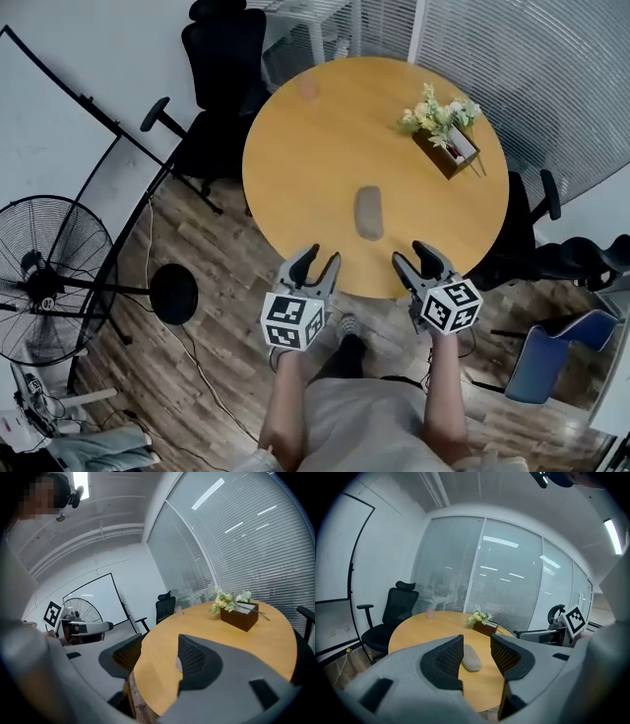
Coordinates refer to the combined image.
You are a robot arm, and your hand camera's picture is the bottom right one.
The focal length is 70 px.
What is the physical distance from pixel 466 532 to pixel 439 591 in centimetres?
101.8

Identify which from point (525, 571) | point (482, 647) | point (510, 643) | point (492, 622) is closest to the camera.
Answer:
point (510, 643)

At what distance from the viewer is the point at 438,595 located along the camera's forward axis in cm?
106.1

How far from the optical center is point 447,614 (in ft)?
2.67

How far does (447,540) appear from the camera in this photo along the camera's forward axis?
0.97 m

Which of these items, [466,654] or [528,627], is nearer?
[466,654]

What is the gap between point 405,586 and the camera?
35.59 inches

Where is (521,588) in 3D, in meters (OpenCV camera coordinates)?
(0.689, -0.140, 0.966)

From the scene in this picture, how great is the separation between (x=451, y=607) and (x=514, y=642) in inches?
41.80

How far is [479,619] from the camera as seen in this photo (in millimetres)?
609

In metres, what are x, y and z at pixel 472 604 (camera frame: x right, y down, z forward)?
(-0.015, 0.092, 1.029)

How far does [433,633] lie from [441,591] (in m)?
0.72

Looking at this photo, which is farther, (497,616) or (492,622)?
(497,616)

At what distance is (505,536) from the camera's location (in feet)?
2.97

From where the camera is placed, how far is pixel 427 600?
1.08 m

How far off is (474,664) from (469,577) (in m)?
0.94

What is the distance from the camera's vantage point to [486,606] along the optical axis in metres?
1.02
